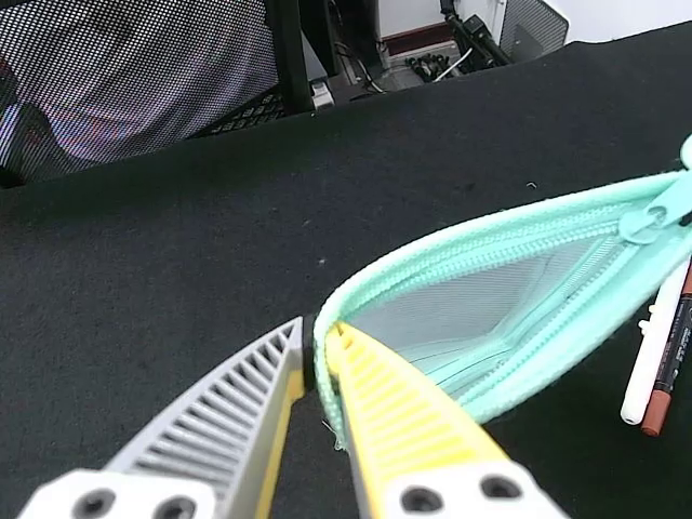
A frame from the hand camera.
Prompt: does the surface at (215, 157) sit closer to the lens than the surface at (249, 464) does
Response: No.

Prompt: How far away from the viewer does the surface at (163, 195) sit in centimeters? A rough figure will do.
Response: The surface at (163, 195) sits 50 cm from the camera.

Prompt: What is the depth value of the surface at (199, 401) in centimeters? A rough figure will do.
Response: From where the picture was taken, the surface at (199, 401) is about 10 cm away.

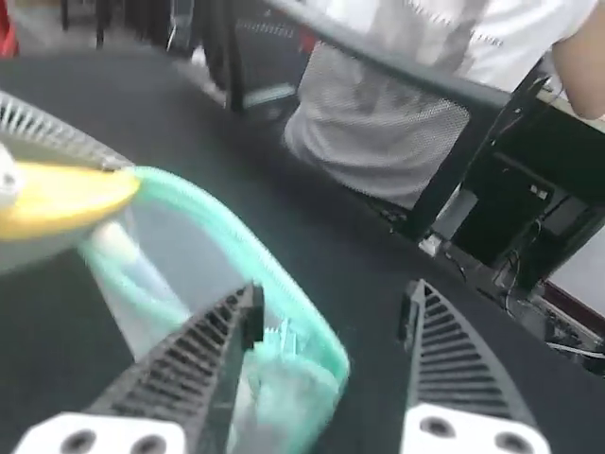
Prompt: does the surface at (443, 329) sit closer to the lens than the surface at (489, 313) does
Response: Yes.

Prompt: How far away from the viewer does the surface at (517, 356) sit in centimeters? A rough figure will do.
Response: The surface at (517, 356) sits 42 cm from the camera.

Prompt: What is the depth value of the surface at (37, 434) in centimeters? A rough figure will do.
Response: From where the picture was taken, the surface at (37, 434) is about 7 cm away.

